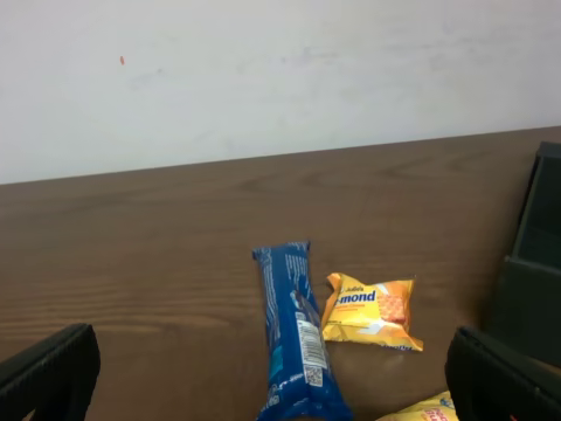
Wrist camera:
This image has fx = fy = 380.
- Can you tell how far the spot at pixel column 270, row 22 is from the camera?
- 51.9 cm
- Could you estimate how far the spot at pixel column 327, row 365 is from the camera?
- 24.1 cm
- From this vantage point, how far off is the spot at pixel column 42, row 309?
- 35.1 cm
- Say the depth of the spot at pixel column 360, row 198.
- 47.0 cm
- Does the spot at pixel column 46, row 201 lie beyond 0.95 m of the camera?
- No
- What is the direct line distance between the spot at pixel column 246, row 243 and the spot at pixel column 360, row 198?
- 15.6 cm
